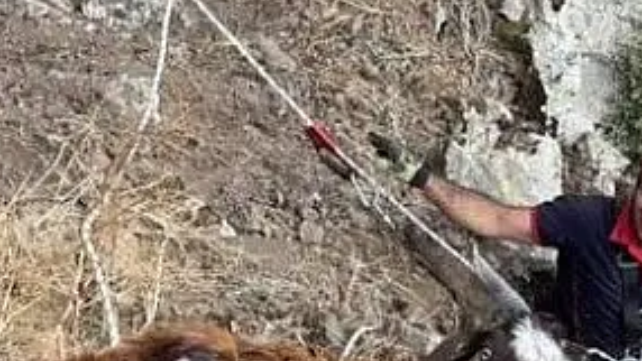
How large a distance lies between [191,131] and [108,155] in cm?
45

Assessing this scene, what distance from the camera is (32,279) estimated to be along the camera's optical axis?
4769 mm

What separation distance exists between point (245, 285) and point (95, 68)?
1.18 metres

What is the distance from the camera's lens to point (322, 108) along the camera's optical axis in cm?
620

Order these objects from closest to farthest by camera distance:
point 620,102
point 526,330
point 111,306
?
point 526,330
point 111,306
point 620,102

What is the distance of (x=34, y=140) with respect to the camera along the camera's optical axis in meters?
5.30

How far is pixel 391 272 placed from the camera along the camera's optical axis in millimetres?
5721

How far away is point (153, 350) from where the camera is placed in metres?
3.54

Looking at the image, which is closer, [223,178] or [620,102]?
[223,178]

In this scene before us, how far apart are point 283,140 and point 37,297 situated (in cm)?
161

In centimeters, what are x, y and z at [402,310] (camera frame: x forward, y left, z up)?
(554, -32, -51)

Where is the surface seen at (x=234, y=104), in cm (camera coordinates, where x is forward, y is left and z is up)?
(602, 36, 32)

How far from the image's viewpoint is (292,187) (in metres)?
5.84

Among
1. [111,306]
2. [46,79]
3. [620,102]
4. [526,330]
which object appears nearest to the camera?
[526,330]

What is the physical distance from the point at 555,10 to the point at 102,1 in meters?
2.28

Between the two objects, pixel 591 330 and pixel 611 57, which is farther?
pixel 611 57

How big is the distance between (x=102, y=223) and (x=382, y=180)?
144 centimetres

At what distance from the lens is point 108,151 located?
17.8ft

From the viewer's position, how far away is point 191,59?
6106 mm

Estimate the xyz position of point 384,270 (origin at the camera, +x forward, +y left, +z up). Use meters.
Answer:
(5.71, -0.26, -0.36)

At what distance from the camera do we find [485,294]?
5.59 m

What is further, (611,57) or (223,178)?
(611,57)

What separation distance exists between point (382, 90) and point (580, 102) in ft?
3.80
